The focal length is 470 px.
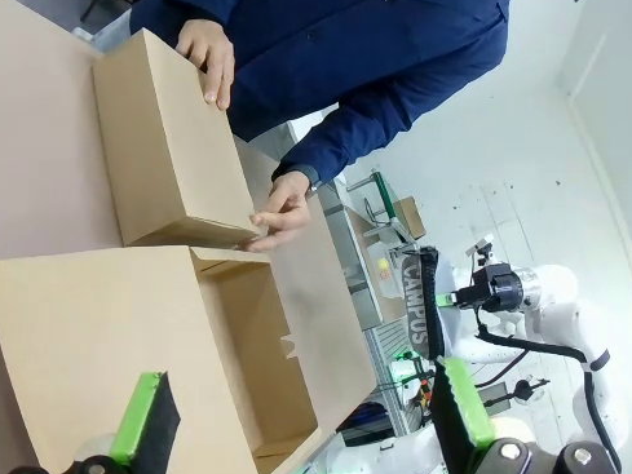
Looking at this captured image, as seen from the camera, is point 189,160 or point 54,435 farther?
point 189,160

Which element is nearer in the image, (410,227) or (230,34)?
(230,34)

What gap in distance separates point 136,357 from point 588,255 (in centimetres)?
365.9

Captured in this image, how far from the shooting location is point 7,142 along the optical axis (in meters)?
0.343

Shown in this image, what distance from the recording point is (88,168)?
44.4cm

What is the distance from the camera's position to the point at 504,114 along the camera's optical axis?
3.590m

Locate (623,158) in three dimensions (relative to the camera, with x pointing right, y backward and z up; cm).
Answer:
(236.7, -303.5, 61.3)

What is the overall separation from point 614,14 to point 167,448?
3.652 metres

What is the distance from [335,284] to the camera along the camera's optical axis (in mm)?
1160

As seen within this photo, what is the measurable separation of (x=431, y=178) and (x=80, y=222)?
347.1cm

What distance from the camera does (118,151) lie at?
466 mm

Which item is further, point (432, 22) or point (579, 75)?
point (579, 75)

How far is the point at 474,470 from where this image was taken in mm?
88

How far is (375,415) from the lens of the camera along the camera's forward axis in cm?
218.9

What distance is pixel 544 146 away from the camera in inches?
136.47

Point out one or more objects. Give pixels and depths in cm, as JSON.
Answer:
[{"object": "box", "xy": [265, 358], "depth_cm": 58.7}]

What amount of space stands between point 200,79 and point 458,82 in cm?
47.7

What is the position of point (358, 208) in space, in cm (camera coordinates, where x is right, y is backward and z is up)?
(22.4, -245.4, 14.9)
